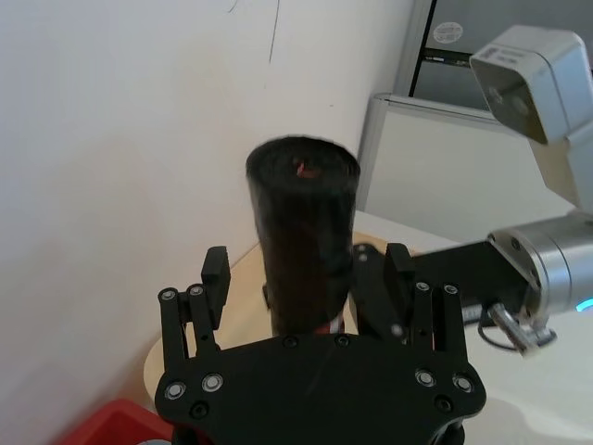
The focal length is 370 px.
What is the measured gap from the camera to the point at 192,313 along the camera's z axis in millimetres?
144

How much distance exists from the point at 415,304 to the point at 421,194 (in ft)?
2.228

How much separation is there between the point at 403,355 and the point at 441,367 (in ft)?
0.037

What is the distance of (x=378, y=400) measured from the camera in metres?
0.100

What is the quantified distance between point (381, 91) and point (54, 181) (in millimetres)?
734

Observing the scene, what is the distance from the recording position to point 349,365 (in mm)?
110

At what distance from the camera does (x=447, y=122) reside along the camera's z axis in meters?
0.712

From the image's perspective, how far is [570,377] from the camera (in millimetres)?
500

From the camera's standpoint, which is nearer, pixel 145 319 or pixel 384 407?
pixel 384 407

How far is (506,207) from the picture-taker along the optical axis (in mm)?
728

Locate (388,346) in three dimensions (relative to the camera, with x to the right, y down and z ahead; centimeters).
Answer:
(3.0, 3.9, 11.6)

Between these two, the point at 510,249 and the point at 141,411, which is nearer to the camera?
the point at 510,249

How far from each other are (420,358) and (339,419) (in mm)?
33

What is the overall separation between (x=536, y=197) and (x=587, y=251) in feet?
1.972

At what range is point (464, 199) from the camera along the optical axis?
750 mm

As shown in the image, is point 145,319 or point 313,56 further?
point 313,56

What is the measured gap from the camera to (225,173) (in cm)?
36.0

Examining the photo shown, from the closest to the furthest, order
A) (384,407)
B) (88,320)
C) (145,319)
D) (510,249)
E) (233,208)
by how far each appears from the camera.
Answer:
(384,407) → (510,249) → (88,320) → (145,319) → (233,208)

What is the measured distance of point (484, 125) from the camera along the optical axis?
68.7 centimetres

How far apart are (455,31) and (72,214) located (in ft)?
2.919

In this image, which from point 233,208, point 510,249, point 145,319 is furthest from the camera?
point 233,208

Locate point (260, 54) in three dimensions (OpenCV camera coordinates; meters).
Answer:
(-0.034, -0.162, 0.348)

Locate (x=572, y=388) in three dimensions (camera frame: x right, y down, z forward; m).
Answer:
(0.370, 0.221, 0.484)
